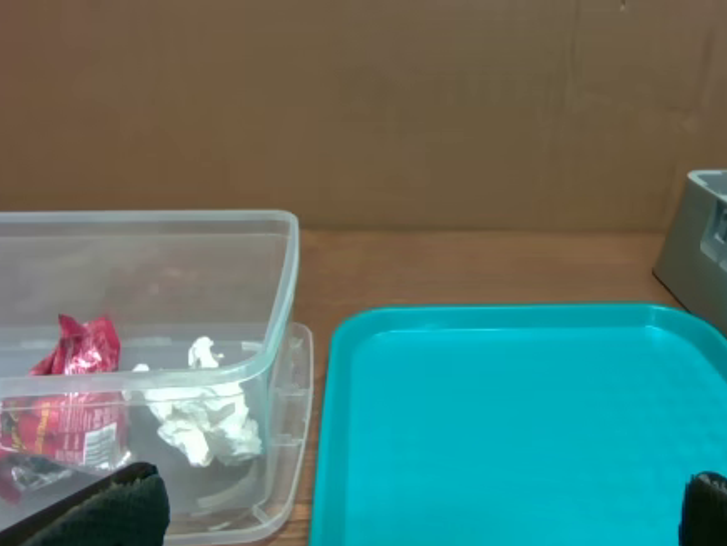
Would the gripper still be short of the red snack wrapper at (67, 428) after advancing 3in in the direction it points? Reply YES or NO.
YES

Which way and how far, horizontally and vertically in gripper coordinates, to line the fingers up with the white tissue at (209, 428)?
left 4.0in, down 3.7in

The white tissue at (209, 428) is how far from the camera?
about 10.0in

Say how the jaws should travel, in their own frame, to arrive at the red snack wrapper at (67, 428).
left 7.1in, down 4.0in, forward 5.6in

